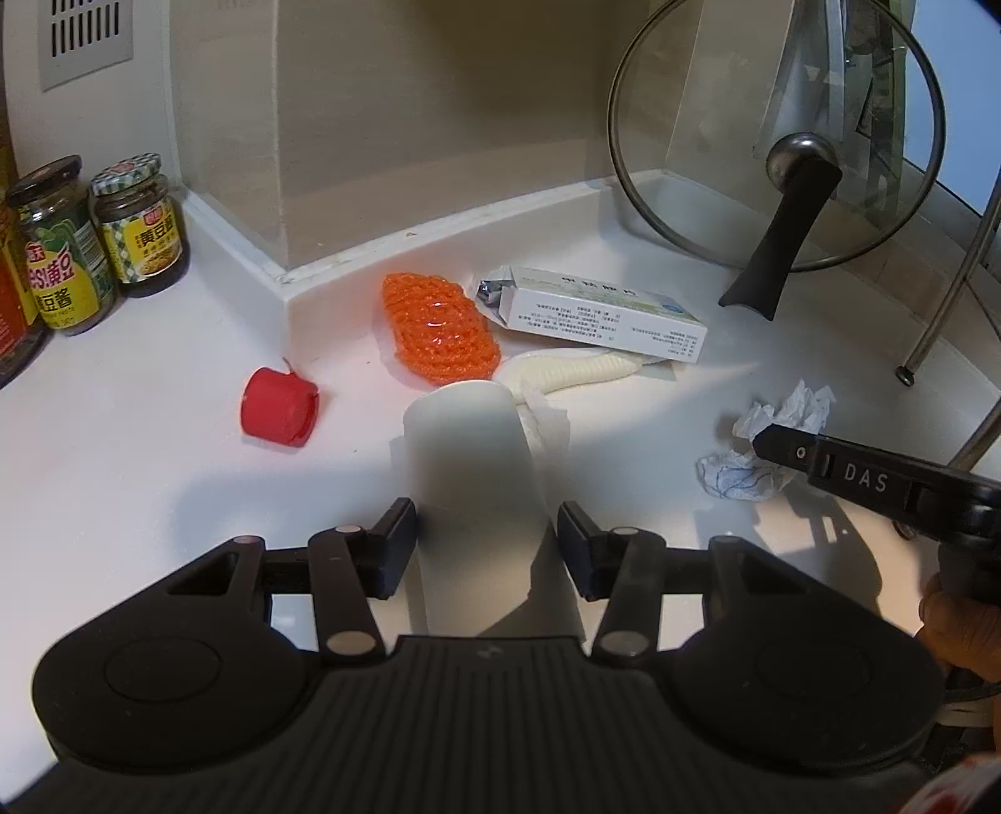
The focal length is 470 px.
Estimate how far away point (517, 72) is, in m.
0.24
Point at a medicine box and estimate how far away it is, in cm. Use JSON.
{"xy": [601, 314], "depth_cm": 25.5}
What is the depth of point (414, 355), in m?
0.24
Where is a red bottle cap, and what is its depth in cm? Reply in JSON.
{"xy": [280, 407], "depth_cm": 19.5}
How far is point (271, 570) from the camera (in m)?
0.09
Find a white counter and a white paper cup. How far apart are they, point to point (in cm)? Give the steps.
White counter: at (157, 476), depth ≈ 18.7 cm
White paper cup: at (471, 451), depth ≈ 15.7 cm
Offset across the image ≈ 15.8 cm
Depth offset = 18.7 - 15.7 = 3.0 cm
Total distance = √(offset across the image² + depth offset²) = √(15.8² + 3.0²) = 16.1 cm
